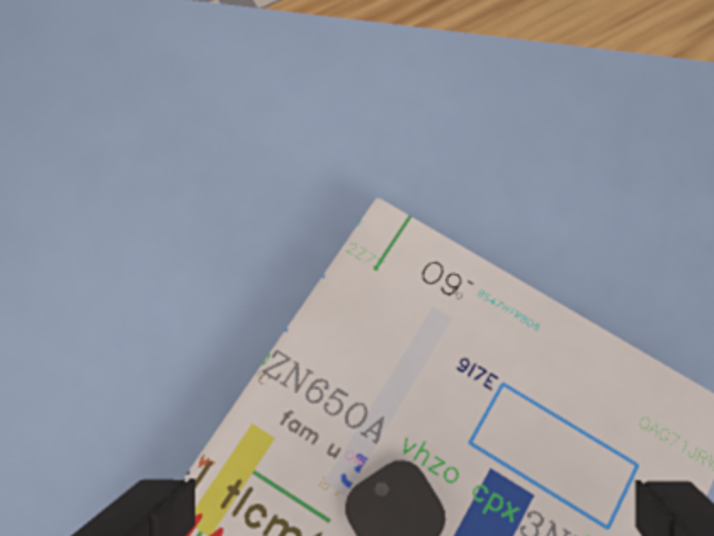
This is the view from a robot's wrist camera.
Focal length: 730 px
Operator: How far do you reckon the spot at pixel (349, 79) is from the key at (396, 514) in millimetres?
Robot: approx 157 mm
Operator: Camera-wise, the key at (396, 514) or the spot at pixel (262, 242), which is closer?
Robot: Going with the key at (396, 514).
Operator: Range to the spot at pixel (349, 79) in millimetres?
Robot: 274 mm or so.
